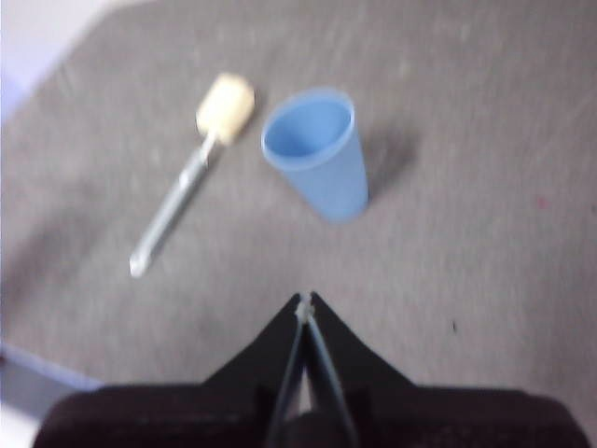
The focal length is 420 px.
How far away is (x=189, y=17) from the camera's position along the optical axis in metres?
0.770

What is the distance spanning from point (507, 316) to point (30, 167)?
702 mm

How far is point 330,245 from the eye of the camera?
40.1 centimetres

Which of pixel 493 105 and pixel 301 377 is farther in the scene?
pixel 493 105

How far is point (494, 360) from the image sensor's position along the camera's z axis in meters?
0.302

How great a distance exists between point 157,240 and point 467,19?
448mm

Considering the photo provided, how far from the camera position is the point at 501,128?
0.405 metres

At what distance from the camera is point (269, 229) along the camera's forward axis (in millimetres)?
438

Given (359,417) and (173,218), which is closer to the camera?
(359,417)

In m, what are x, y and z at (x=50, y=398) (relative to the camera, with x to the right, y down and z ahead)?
(-0.256, 0.176, 0.423)

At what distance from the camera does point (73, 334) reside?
450 millimetres

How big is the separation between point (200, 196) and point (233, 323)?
0.176 m

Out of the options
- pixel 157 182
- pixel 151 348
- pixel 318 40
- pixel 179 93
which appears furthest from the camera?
pixel 179 93

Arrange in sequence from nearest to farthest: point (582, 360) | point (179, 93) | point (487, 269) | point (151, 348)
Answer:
point (582, 360) < point (487, 269) < point (151, 348) < point (179, 93)

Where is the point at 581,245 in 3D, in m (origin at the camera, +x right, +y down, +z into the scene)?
(0.211, 0.018, 0.324)

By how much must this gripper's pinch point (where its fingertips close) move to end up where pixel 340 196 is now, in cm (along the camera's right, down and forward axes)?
(3.1, -4.9, 23.5)

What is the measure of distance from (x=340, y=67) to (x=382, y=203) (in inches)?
8.90

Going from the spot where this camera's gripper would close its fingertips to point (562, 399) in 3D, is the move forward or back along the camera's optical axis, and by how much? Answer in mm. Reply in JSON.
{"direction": "forward", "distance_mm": 143}

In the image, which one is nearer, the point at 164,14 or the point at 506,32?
the point at 506,32

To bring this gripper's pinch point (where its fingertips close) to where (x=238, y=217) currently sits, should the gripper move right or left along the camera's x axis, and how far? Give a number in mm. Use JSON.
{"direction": "left", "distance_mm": 74}

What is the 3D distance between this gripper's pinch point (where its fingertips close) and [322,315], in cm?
2.1

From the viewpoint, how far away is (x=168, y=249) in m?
0.471

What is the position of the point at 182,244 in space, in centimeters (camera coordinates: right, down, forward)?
(-13.7, 2.4, 46.8)

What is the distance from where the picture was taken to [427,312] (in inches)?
13.23

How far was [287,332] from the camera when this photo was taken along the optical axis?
0.334 ft

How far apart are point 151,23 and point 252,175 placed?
51.6 cm

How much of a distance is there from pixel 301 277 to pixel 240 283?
6.5 cm
